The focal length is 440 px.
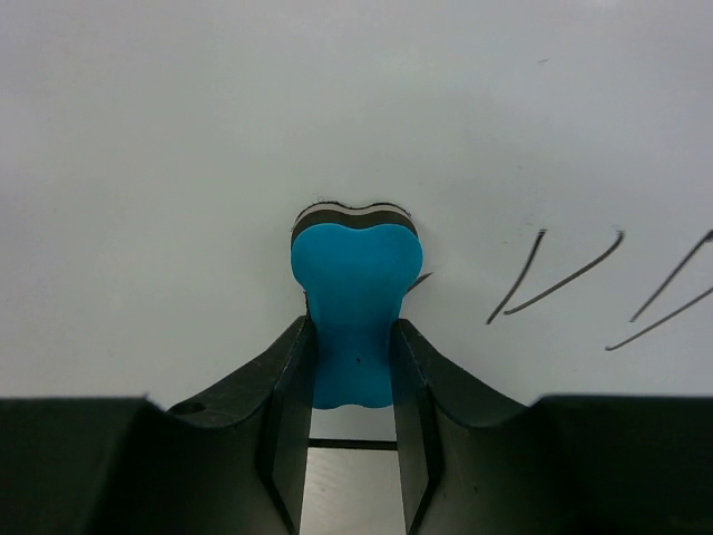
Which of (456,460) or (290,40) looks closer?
(456,460)

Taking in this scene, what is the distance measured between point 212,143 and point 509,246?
104 millimetres

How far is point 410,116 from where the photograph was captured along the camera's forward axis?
0.429 feet

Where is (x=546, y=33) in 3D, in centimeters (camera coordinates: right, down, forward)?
(5.3, -6.4, 12.0)

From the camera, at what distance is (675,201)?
0.462ft

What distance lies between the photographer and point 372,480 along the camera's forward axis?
0.218 metres

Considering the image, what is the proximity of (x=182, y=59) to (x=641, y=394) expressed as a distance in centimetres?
21.0

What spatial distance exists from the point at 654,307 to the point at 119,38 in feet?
0.652

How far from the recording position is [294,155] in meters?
0.138

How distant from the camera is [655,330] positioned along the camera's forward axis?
0.163 meters

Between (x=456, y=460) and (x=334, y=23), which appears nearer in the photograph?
(x=456, y=460)

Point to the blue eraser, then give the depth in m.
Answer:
[357, 284], 0.132 m

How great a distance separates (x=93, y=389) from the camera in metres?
0.184

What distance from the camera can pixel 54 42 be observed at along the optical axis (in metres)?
0.128

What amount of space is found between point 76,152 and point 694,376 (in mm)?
243

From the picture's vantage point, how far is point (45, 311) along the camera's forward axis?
0.169 meters

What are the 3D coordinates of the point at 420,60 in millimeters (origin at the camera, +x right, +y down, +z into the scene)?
(19, -58, 124)

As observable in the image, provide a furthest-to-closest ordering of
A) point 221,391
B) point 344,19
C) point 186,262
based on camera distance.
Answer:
point 186,262
point 344,19
point 221,391
